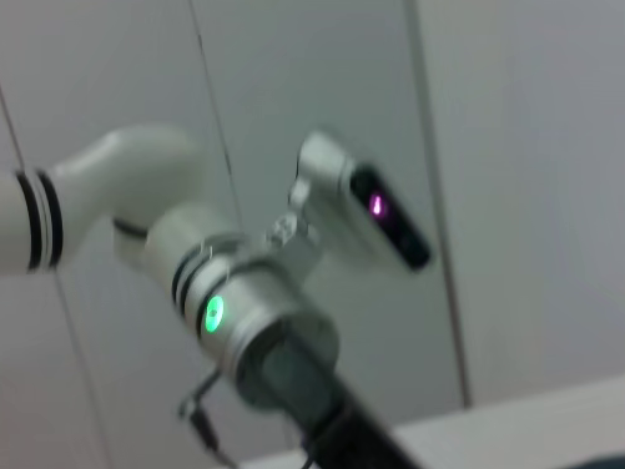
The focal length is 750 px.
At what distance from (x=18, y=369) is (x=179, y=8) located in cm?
78.0

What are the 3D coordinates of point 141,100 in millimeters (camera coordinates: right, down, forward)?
(-306, -240, 1365)

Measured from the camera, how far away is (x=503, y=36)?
2.978 feet

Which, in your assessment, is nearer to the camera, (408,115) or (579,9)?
(579,9)

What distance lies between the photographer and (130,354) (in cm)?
150.9

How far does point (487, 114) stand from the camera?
101.8 cm

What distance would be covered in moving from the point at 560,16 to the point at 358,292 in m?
0.771

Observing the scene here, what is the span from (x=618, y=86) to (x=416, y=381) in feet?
2.955

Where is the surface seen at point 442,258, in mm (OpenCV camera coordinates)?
(243, 46, 1416)

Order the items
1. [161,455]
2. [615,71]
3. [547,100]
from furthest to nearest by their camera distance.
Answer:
[161,455], [547,100], [615,71]

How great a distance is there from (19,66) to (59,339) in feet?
1.726

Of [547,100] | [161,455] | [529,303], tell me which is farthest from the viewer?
[161,455]

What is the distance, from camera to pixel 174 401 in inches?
60.43

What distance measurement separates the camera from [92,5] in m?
1.319

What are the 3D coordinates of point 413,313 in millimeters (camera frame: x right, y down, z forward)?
(194, 152, 1445)

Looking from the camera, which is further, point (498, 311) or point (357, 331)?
point (357, 331)

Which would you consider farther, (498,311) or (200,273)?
(498,311)

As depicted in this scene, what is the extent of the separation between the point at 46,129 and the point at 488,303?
0.838 meters

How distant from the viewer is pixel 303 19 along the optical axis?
1.316 m

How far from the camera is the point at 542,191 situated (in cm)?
89.9

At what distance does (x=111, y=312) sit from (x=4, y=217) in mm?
1089

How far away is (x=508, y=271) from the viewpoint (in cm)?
107.0

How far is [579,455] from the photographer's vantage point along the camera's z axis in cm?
62.9
